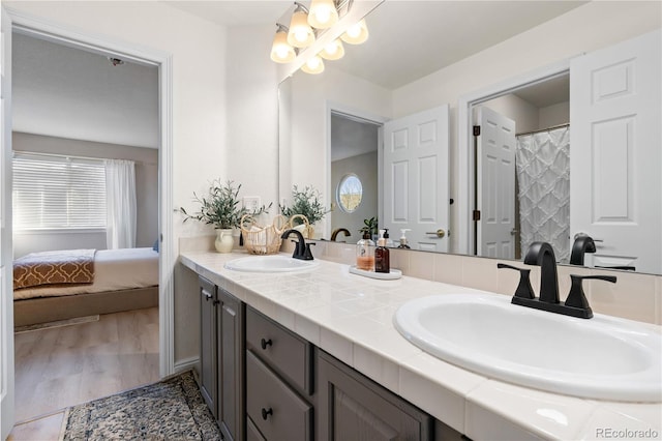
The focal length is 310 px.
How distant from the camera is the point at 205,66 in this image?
86.0 inches

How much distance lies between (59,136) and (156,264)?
10.2ft

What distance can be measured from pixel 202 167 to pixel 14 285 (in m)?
2.49

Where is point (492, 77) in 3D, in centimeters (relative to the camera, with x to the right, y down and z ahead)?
(51, -45, 99)

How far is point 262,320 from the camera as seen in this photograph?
1.00m

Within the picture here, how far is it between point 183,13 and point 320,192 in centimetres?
152

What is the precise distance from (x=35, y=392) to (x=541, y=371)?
2635 mm

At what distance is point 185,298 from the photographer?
2.12 metres

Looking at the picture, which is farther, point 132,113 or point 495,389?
point 132,113

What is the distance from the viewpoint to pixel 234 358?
4.00 feet

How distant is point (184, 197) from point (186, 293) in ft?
2.13

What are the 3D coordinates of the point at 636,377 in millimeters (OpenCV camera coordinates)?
(414, 212, 427)

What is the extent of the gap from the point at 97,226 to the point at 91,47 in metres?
4.52

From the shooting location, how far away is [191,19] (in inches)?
83.7

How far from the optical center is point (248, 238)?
6.60 feet

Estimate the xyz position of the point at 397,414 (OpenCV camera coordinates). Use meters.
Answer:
(0.12, 0.34, 0.54)

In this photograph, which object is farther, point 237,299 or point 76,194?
point 76,194

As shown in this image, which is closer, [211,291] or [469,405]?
[469,405]

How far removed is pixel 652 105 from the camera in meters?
0.69

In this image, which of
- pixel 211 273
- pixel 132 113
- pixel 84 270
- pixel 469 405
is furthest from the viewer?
pixel 132 113

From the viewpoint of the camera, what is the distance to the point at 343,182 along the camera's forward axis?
164cm

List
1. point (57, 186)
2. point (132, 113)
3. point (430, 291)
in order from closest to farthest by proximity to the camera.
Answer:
1. point (430, 291)
2. point (132, 113)
3. point (57, 186)

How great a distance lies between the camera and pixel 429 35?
1.25 m
